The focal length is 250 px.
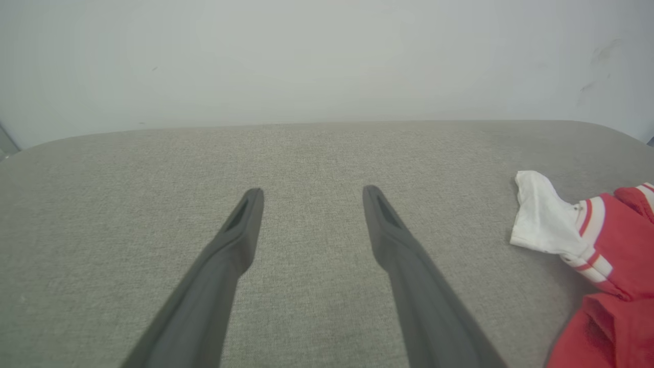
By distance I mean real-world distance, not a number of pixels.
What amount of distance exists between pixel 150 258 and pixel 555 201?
35.5 cm

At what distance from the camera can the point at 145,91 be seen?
474 mm

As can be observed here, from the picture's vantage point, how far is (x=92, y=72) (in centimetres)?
43.6

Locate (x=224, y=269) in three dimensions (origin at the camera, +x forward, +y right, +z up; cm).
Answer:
(7.0, -2.8, -2.6)

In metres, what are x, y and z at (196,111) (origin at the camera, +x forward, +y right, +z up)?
(0.514, -0.265, 0.136)

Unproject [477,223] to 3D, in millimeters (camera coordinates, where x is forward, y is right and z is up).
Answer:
(233, 143, -43)

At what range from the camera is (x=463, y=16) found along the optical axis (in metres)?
0.478

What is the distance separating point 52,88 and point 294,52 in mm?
457

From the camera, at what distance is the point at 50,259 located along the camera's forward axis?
186 millimetres

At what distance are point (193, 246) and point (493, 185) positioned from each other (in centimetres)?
30.9

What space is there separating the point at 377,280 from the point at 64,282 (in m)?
0.231

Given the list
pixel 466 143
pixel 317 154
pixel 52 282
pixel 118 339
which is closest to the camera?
pixel 118 339

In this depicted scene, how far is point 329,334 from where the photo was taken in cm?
15.8

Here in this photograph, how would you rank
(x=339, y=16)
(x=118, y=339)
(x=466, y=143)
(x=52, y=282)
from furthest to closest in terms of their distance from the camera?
1. (x=339, y=16)
2. (x=466, y=143)
3. (x=52, y=282)
4. (x=118, y=339)

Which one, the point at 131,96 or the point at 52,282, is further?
the point at 131,96

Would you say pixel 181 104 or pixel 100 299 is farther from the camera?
pixel 181 104

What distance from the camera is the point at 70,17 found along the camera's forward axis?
379 mm

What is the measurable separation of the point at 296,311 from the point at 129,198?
0.199 m

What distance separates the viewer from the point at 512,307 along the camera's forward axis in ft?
0.577

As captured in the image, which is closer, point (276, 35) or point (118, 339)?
point (118, 339)

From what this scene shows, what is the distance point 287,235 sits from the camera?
0.212m

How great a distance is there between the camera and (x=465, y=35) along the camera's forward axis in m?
0.501

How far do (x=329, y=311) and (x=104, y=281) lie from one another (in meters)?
0.164
